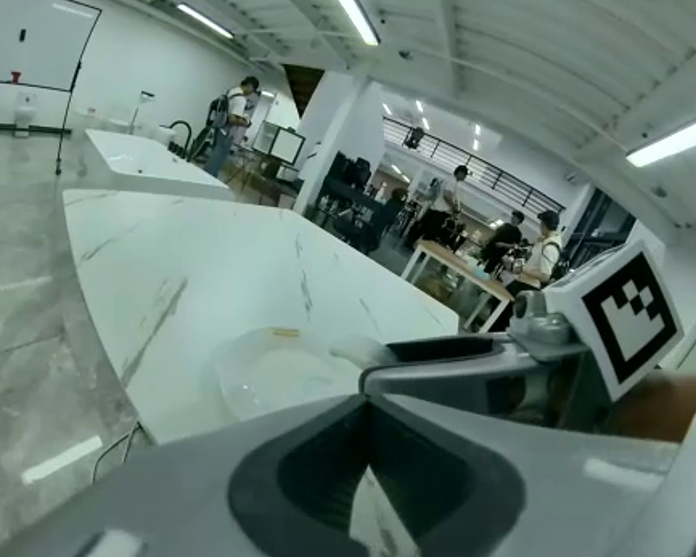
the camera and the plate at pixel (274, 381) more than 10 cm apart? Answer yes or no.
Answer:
yes
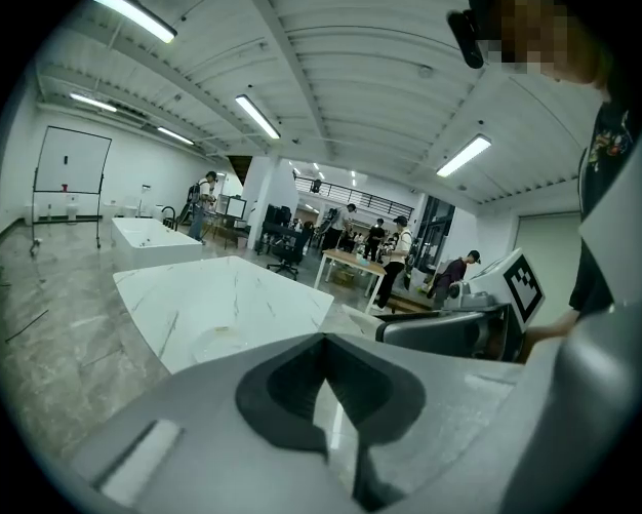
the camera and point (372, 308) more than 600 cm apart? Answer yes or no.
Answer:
no
